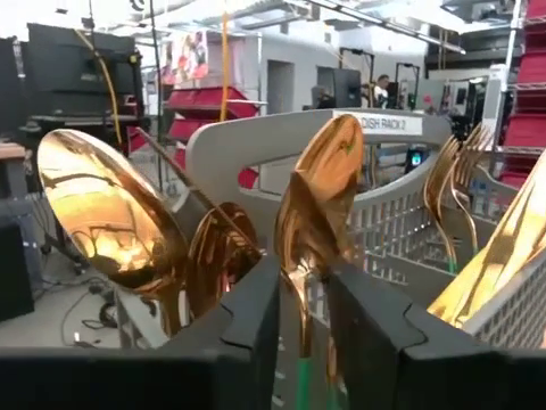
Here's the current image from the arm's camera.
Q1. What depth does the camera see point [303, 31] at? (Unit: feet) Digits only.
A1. 15.8

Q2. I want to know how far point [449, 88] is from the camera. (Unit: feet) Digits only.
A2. 15.9

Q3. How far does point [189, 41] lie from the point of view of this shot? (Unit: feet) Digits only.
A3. 11.5

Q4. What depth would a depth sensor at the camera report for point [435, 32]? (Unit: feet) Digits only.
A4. 15.9

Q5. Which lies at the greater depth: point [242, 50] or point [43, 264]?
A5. point [242, 50]

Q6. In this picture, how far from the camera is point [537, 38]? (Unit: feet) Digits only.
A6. 6.4

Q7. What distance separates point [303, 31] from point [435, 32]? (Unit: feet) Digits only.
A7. 5.7

